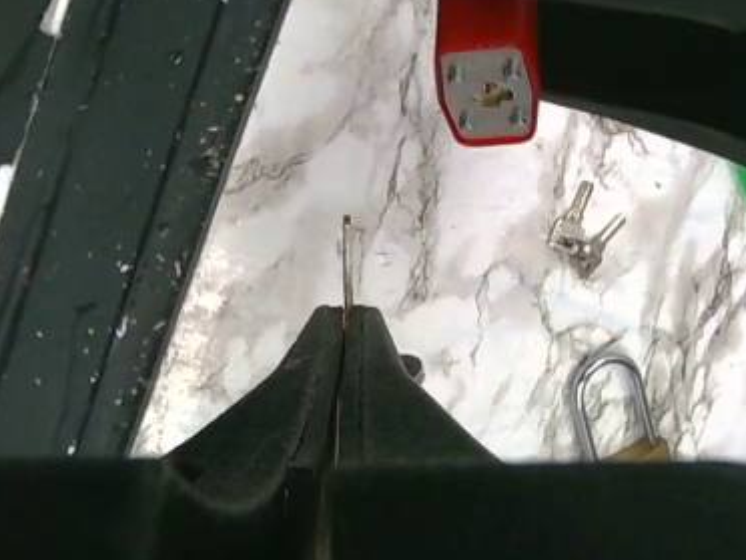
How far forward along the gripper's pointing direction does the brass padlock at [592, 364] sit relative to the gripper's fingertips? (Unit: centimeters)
Around 14.0 cm.

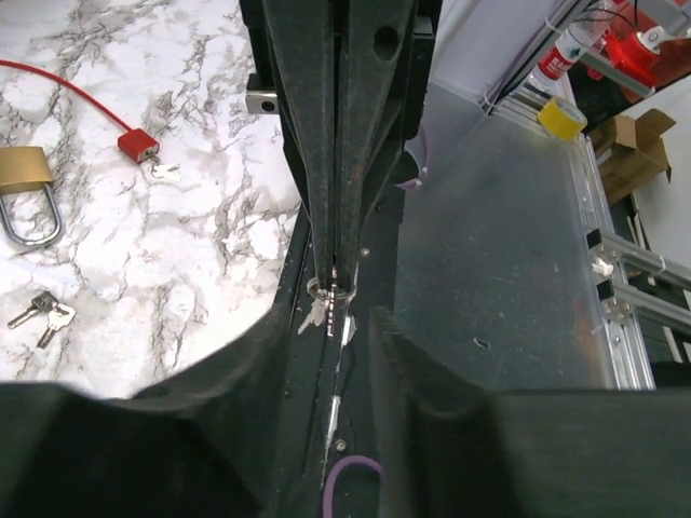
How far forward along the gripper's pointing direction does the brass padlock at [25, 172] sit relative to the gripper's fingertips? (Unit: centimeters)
Around 25.8 cm.

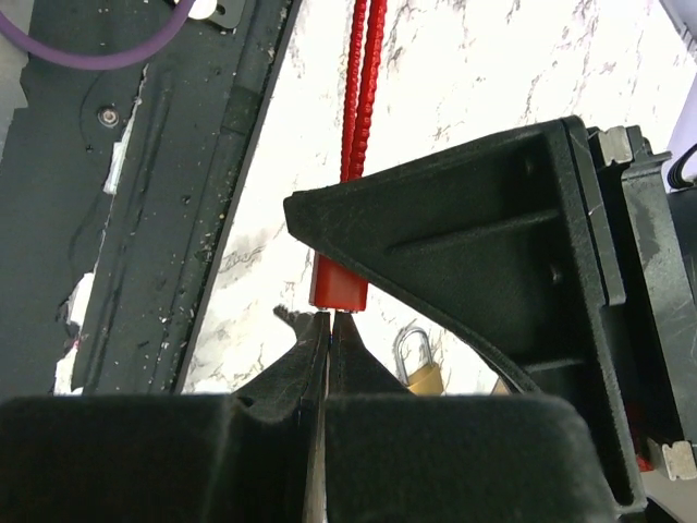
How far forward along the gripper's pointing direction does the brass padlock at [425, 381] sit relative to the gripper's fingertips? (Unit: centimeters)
Around 14.2 cm.

